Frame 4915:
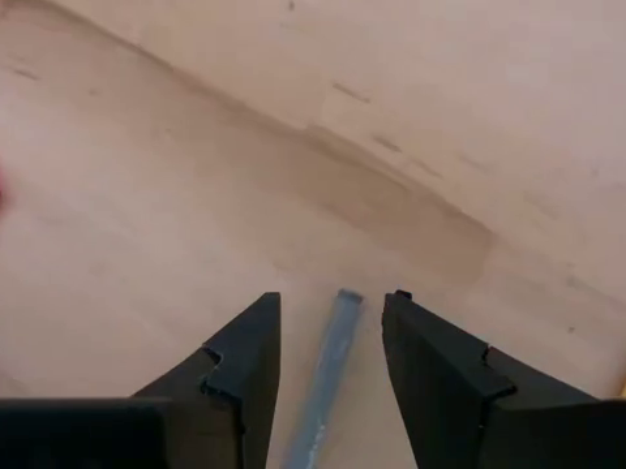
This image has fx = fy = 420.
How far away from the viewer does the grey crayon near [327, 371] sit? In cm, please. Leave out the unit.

13.0

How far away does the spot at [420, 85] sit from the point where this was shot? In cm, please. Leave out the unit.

14.7

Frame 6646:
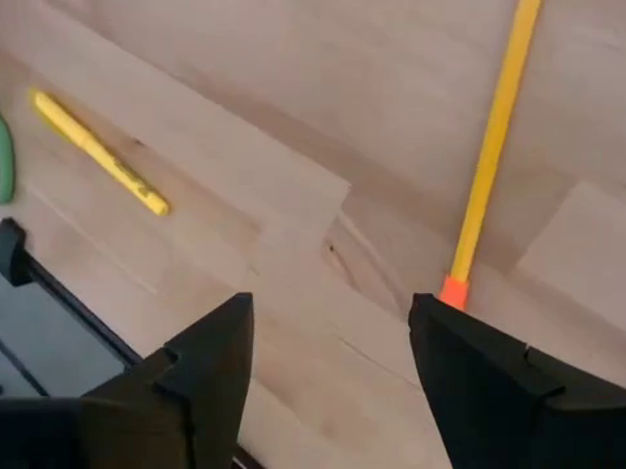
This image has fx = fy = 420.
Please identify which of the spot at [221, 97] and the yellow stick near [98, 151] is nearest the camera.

spot at [221, 97]

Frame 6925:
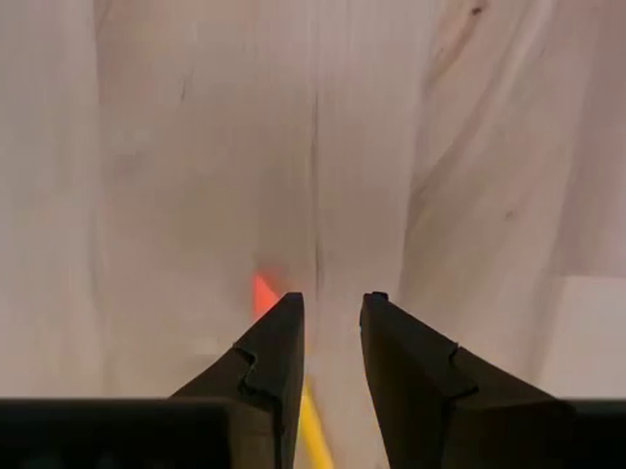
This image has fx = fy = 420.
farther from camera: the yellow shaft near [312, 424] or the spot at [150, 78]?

yellow shaft near [312, 424]

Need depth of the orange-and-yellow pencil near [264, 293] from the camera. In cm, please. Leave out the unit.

13.3

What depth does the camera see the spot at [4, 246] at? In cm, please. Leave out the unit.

12.7

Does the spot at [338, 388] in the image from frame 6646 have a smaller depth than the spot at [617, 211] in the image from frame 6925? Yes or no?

no

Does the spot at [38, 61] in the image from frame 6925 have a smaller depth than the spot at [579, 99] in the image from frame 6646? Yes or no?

yes

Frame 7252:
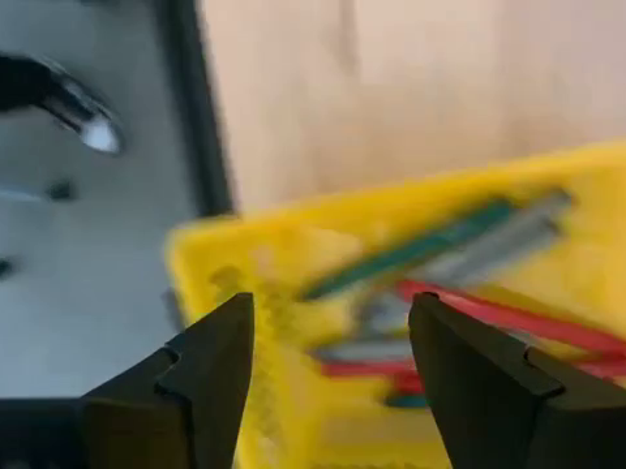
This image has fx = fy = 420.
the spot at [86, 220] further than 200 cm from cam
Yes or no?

no

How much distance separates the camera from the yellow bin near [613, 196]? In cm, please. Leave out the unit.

14.0

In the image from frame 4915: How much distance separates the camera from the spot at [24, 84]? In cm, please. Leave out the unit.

16.3

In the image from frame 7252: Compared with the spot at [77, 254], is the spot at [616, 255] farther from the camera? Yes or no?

no

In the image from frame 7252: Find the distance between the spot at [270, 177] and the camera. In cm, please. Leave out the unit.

16.9

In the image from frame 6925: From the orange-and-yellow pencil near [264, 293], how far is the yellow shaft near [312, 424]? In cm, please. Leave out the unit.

5.0

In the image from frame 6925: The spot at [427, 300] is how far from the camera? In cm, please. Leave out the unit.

13.5

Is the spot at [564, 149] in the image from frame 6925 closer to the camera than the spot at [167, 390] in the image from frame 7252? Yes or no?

no

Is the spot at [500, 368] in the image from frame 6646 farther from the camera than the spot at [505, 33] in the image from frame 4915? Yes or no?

no

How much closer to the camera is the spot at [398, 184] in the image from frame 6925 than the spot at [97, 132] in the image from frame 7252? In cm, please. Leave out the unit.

89.8

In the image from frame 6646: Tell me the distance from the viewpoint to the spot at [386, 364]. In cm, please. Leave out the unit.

21.6

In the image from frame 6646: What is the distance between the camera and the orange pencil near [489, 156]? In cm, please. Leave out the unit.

17.0

